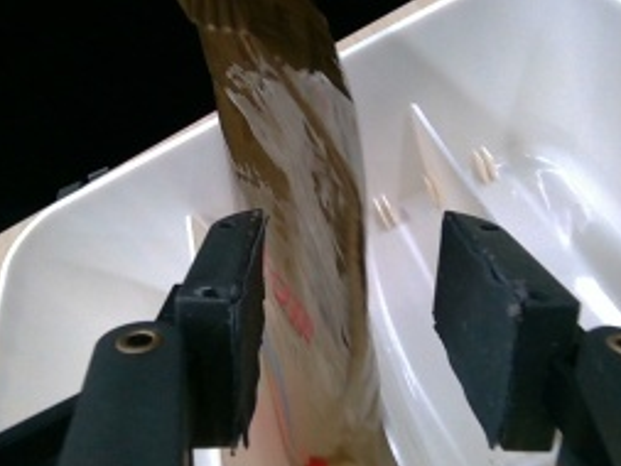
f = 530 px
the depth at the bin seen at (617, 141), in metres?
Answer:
around 0.196 metres
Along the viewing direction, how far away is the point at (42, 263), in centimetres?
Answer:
around 21.6 centimetres
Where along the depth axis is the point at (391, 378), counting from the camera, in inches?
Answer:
around 8.4 inches
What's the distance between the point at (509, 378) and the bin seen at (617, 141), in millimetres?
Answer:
around 156 millimetres
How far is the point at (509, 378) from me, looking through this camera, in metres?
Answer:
around 0.077 metres
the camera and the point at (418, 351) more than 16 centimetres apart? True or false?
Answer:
true
